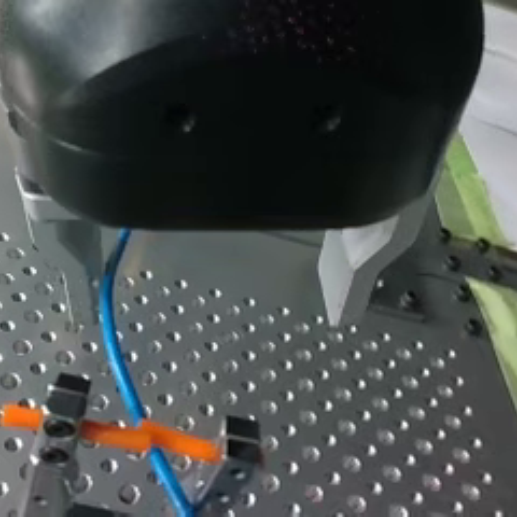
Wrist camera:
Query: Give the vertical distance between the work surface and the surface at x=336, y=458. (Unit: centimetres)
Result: 0.0 cm
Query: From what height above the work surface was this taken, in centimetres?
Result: 24.1 cm
